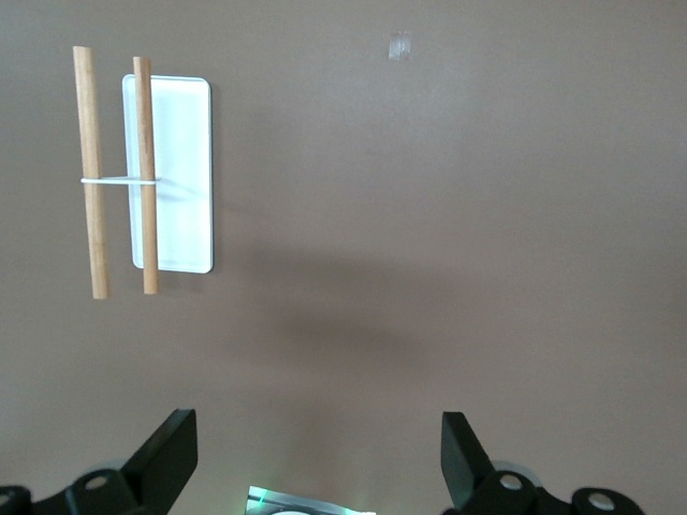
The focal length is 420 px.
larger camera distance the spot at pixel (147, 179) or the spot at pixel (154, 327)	the spot at pixel (154, 327)
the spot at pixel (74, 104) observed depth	51.5 centimeters
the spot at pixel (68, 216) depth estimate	54.9 centimeters
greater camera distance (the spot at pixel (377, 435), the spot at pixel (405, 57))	the spot at pixel (377, 435)
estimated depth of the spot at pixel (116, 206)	54.2 centimeters
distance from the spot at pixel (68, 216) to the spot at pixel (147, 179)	21.1 centimeters
